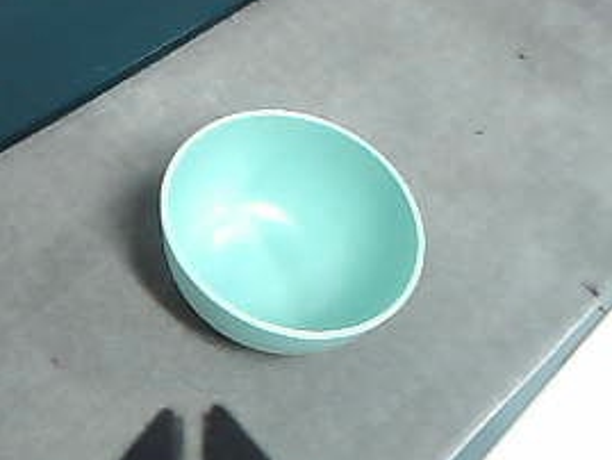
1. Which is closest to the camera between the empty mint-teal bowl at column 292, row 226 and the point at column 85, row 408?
the point at column 85, row 408
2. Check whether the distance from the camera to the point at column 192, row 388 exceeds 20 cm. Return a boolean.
true
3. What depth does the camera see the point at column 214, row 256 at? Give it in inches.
roughly 19.7 in
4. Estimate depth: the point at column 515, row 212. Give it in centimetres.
roughly 56.9 cm
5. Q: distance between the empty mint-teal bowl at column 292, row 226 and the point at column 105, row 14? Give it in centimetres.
roughly 16.2 cm
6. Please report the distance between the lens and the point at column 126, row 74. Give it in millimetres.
roughly 544 mm
